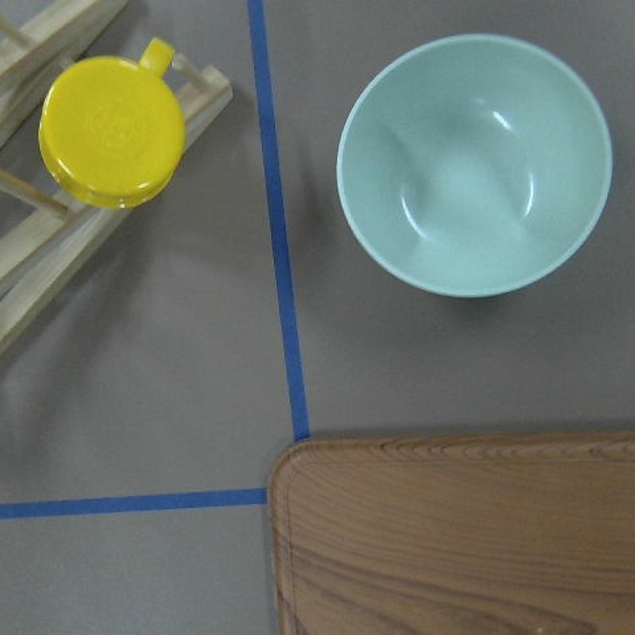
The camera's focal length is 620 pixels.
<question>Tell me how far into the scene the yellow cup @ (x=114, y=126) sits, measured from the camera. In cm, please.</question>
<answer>29.1 cm from the camera.</answer>
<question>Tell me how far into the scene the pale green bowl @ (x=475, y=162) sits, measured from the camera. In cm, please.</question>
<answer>35.9 cm from the camera.</answer>
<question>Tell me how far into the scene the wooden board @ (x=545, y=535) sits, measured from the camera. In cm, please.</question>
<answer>33.9 cm from the camera.</answer>
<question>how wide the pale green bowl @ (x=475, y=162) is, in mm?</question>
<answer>Around 133 mm across.</answer>
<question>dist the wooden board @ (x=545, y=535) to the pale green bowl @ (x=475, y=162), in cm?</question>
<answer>approx 21.5 cm</answer>
